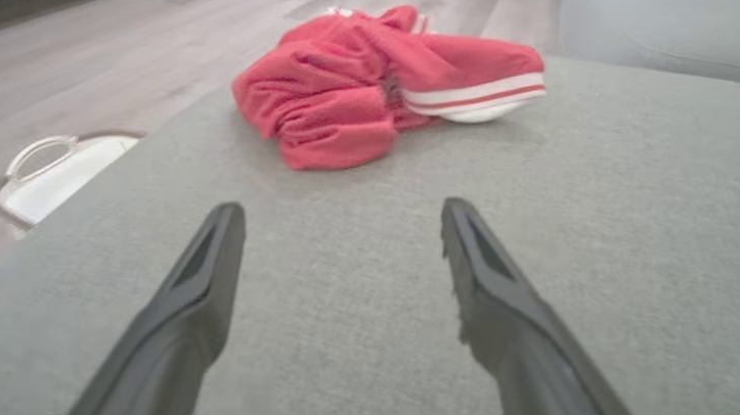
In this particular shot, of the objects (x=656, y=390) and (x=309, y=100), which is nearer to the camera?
(x=656, y=390)

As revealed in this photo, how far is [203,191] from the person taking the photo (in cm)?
29.9

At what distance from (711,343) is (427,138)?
7.53 inches

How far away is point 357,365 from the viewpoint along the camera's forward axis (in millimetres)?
218

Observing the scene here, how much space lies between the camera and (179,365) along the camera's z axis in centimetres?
7.2

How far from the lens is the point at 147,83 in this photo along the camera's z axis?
1.30m

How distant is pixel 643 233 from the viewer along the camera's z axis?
0.27 meters

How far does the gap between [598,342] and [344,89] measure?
0.626ft

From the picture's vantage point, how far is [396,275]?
25.0cm

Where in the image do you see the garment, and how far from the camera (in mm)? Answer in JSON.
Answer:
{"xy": [382, 83], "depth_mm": 331}

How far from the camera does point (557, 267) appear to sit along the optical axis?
25.4cm

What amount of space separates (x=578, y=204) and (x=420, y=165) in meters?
0.09

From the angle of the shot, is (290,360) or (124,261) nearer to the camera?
(290,360)

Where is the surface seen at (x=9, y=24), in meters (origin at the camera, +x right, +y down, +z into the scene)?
(-1.275, -0.649, 1.630)

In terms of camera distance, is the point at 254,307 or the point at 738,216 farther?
the point at 738,216

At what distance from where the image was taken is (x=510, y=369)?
77 mm

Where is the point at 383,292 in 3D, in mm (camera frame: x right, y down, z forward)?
(6, 40, 243)

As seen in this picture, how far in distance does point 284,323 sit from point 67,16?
6.531 feet
